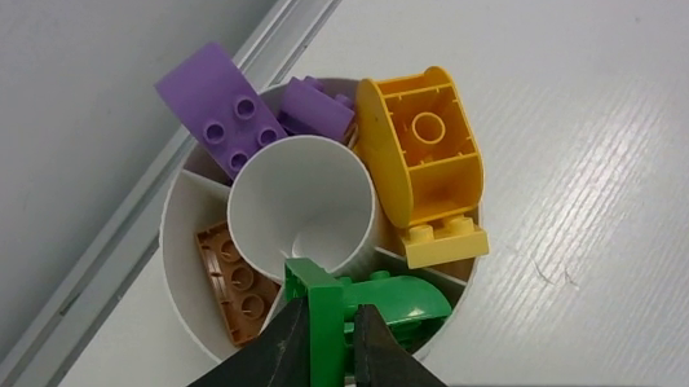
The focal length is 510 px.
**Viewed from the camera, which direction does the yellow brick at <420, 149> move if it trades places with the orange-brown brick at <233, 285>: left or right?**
Left

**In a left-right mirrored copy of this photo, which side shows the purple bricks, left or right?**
Right

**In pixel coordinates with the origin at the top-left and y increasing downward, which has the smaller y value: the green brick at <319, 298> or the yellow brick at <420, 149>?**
The yellow brick

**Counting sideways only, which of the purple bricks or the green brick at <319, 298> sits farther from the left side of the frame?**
The green brick

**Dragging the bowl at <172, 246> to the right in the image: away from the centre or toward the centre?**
Toward the centre

